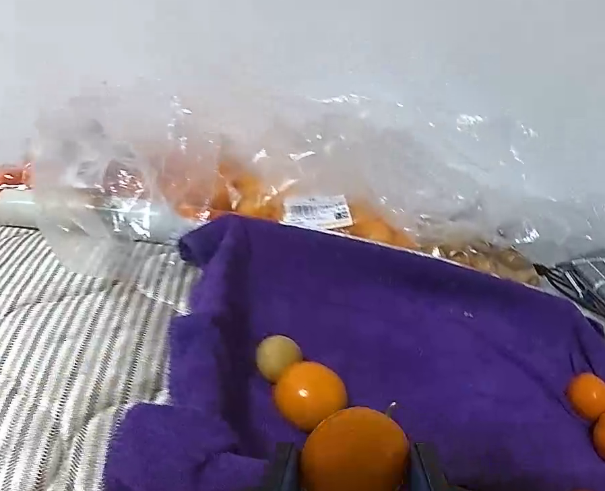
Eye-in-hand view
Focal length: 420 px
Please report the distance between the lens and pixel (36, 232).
Estimated at 296 millimetres.
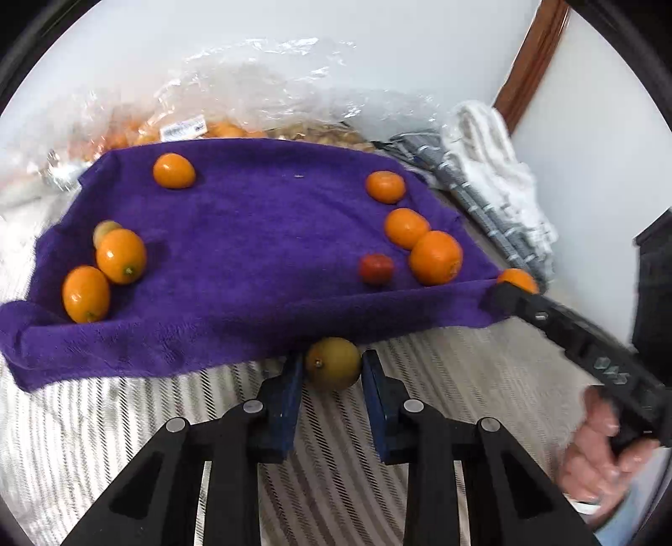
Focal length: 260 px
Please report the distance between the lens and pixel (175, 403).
Estimated at 98 millimetres.
